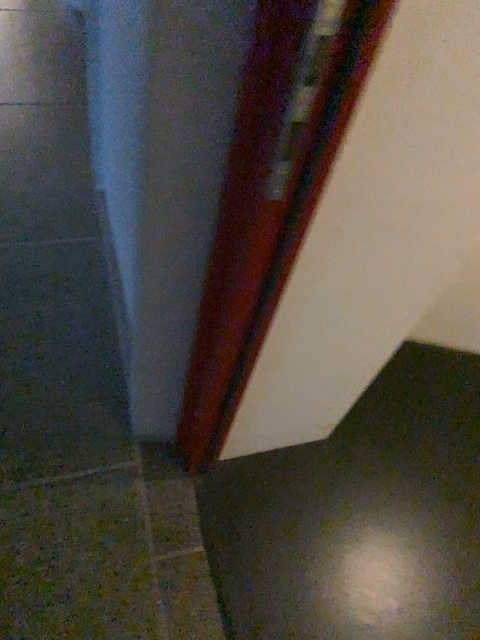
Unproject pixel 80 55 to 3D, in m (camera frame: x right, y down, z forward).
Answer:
(-0.66, -1.07, 2.19)

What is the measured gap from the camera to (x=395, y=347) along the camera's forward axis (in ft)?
3.24

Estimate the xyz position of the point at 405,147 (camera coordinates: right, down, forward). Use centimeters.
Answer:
(18, -18, 58)

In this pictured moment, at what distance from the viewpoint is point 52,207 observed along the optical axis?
1.68 m

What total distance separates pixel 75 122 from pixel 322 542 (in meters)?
1.63

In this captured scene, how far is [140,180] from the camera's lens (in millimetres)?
952

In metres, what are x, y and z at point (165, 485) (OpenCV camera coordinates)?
(-0.17, 0.40, 1.23)

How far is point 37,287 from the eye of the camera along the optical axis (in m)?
1.50

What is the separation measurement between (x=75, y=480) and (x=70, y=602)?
0.25 m

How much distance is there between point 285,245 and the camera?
655 millimetres

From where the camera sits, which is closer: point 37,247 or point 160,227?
point 160,227

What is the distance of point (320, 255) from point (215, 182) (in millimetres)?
174

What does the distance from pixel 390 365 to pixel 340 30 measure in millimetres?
1176

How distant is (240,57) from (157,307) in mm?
452

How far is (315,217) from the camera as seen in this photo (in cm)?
62

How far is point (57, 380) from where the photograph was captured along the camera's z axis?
1.34 metres

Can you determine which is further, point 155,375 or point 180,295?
point 155,375

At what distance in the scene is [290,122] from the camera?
0.51 m

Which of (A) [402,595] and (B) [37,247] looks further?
(B) [37,247]

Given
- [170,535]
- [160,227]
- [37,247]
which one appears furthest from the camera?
[37,247]

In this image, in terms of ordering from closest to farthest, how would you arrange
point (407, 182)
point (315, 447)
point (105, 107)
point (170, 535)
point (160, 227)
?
point (407, 182) < point (160, 227) < point (170, 535) < point (315, 447) < point (105, 107)

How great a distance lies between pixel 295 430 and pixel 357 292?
22.1 inches

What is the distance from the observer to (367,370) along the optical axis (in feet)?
3.45
